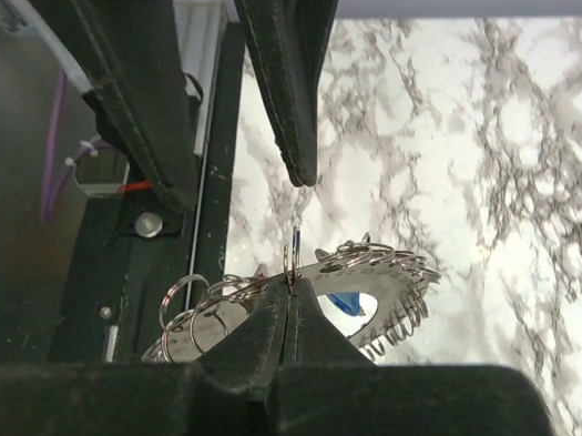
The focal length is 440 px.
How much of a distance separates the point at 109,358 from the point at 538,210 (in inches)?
18.62

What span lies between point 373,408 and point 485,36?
2.264 feet

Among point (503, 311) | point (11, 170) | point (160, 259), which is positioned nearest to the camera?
point (503, 311)

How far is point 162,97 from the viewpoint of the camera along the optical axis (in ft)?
0.388

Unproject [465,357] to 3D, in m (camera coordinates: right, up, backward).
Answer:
(0.164, -0.132, -0.398)

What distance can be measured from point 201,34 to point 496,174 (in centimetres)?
44.4

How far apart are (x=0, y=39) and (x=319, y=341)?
755 millimetres

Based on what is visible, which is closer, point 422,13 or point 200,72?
point 200,72

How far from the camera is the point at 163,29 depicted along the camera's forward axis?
12.8 centimetres

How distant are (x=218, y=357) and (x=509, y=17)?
74.5 centimetres

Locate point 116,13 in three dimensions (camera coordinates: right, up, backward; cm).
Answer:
(-4.1, 4.8, -10.4)

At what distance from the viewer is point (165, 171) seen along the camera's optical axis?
112 millimetres

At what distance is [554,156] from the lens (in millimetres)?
502

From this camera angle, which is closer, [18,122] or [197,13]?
[18,122]

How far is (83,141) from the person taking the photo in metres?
0.543

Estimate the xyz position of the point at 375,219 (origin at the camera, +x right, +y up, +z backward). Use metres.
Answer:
(0.093, -0.001, -0.475)

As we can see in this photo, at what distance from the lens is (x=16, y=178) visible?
0.526m

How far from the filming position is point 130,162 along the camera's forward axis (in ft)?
1.706

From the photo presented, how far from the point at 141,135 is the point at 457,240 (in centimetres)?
41.3

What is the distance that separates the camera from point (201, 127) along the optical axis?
549 mm

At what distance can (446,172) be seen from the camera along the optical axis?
0.500m

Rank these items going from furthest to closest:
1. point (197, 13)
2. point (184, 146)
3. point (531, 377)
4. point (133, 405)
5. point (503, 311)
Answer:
point (197, 13)
point (503, 311)
point (531, 377)
point (184, 146)
point (133, 405)

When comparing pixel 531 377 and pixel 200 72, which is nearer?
pixel 531 377
